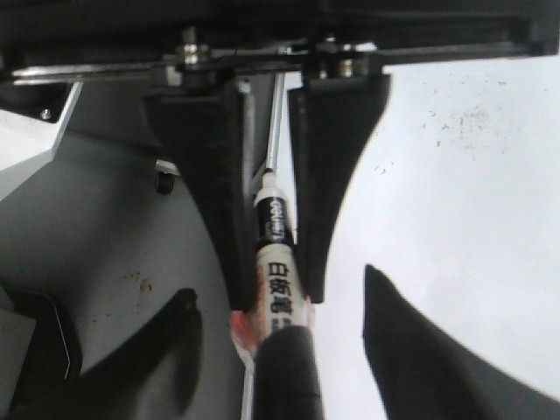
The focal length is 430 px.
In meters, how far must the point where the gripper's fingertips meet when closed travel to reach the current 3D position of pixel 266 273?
0.02

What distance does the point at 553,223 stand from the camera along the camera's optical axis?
0.34 metres

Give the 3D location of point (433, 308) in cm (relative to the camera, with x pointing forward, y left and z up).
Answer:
(37.1, -13.4, -9.3)

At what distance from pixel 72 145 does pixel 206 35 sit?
51.00 inches

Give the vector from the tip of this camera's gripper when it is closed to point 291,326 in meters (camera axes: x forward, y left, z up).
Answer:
(0.005, -0.001, -0.004)

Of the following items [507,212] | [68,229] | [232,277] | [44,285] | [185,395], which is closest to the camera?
[185,395]

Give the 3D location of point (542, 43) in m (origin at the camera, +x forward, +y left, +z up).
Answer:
(0.104, -0.064, 0.038)

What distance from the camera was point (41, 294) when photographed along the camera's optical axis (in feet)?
3.38

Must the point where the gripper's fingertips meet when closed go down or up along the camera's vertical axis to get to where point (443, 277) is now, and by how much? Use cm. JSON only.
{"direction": "down", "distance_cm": 3.6}

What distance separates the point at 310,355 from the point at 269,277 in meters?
0.03

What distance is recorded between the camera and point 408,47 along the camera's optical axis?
0.362 feet

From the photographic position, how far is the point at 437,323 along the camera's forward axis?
36.3 cm

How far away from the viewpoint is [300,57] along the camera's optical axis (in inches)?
4.20

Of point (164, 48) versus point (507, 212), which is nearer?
point (164, 48)

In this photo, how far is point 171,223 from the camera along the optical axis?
1251 millimetres

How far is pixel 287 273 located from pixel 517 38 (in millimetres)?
89

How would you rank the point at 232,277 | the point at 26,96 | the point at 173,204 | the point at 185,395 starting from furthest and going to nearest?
the point at 173,204, the point at 26,96, the point at 232,277, the point at 185,395

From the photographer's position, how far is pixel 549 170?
36.2 centimetres

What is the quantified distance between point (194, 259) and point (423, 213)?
904 mm

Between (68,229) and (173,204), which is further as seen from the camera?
(173,204)

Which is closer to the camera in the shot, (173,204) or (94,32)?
(94,32)

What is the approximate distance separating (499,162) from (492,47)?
12.48 inches

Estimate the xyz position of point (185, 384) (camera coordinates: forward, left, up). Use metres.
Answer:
(0.096, 0.020, -0.041)

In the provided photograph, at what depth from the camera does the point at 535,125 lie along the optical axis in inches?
15.19

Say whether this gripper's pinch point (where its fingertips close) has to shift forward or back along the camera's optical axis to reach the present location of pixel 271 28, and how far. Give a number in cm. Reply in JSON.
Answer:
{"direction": "back", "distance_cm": 2.1}

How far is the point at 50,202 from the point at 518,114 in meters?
1.12

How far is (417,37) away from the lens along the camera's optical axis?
105 mm
